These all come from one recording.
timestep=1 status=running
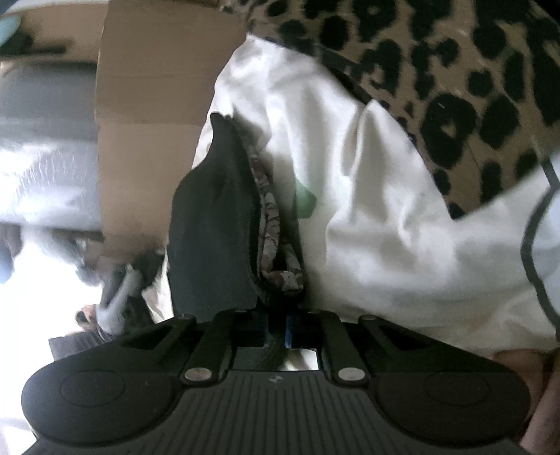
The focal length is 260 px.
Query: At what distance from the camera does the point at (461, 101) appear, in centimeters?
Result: 6.8 cm
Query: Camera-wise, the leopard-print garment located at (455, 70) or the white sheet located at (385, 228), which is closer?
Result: the leopard-print garment
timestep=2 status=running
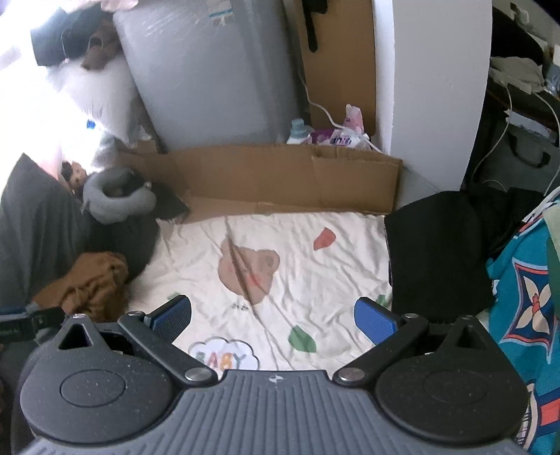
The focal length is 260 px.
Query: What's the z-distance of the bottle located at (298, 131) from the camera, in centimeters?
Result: 77.7 cm
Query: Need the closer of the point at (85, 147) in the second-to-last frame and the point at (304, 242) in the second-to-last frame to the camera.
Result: the point at (304, 242) in the second-to-last frame
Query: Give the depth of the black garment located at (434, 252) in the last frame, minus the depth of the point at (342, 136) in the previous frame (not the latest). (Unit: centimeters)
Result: 43.9 cm
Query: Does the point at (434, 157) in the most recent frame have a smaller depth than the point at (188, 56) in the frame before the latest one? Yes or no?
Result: no
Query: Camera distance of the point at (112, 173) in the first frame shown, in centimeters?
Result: 50.0 cm
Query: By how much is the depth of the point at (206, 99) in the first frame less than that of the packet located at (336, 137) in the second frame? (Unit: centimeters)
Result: 31.9 cm
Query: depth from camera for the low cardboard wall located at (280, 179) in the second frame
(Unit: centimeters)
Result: 81.7 cm
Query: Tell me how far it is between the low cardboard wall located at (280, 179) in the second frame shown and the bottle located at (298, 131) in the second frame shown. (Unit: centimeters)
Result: 16.3 cm
